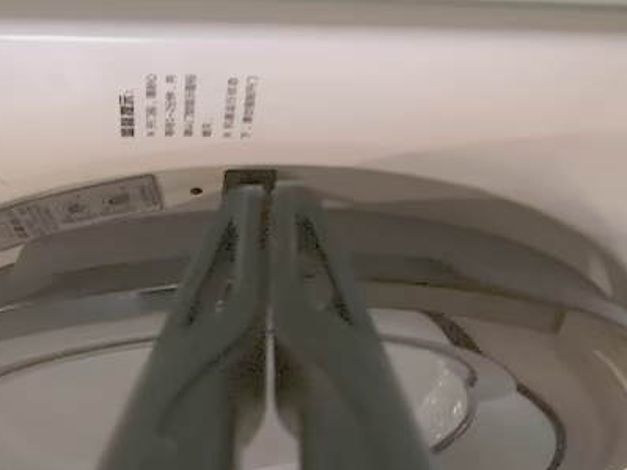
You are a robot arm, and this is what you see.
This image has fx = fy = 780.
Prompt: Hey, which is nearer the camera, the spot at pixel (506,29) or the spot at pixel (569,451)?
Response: The spot at pixel (506,29).

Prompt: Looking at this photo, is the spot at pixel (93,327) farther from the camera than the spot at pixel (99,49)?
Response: Yes.

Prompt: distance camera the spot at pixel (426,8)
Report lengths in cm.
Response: 23.1 centimeters.

